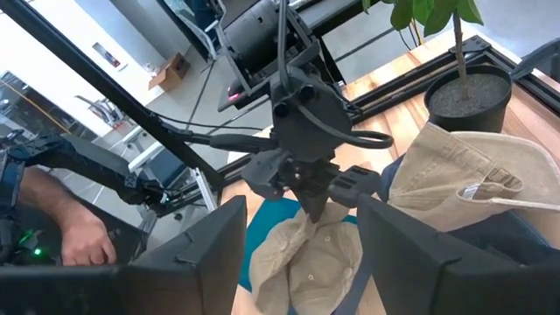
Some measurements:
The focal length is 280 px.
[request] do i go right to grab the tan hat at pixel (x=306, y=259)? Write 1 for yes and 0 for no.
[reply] 1
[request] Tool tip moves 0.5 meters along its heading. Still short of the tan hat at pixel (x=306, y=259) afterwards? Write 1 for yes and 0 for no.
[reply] 0
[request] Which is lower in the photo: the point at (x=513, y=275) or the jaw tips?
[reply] the point at (x=513, y=275)
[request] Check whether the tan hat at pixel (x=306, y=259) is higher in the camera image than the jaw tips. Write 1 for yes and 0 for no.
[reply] 0
